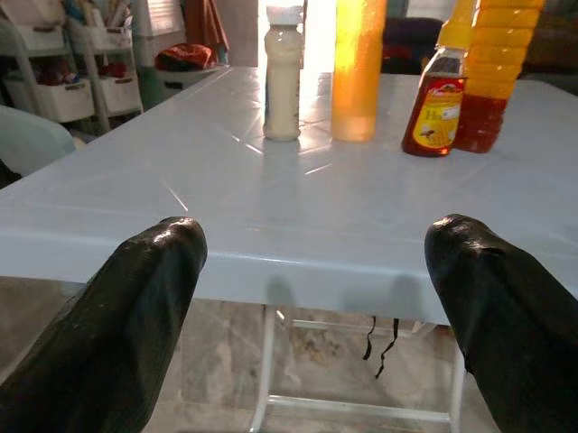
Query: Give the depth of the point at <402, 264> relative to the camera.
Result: I'd say 23 cm.
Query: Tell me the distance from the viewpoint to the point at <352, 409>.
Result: The depth is 87 cm.
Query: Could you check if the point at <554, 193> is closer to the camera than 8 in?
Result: No
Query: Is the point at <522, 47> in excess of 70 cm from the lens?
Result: No
